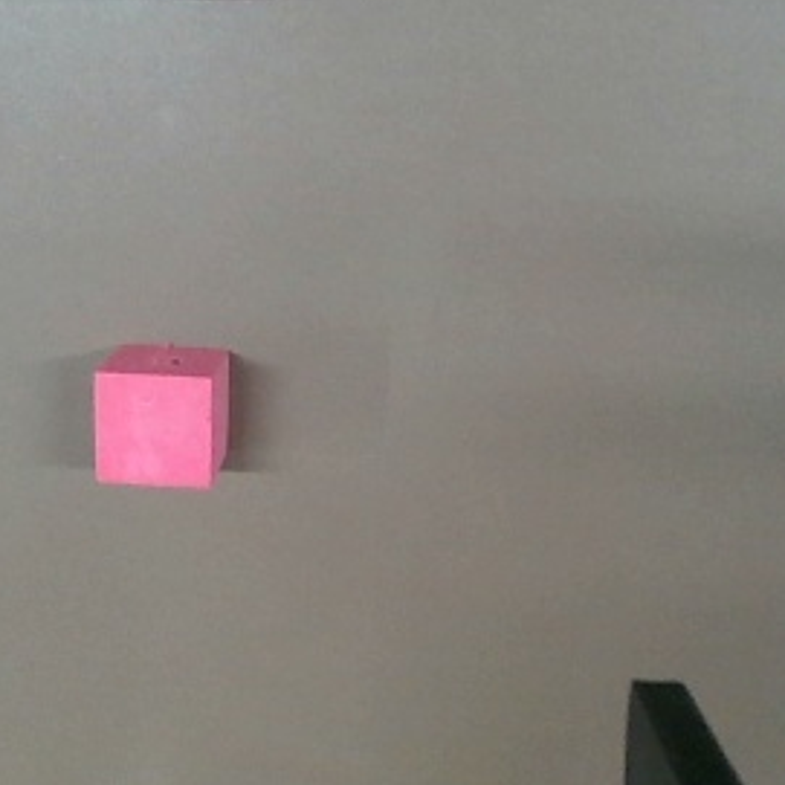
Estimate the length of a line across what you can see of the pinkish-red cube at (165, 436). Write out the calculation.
Actual size ~ 7.6 cm
Edge pixels: (165, 346), (165, 488)
Size in pixels = 488 - 346 = 142 px
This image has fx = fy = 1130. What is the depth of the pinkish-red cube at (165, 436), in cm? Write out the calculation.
Depth = focal length * actual size / size in pixels = 1130 * 7.6 / 142 = 60.5 cm
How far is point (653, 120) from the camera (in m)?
0.590
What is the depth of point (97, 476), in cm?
57.8
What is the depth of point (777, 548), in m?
0.636
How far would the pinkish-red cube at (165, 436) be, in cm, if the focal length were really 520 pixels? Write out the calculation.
Depth = focal length * actual size / size in pixels = 520 * 7.6 / 142 = 27.8 cm
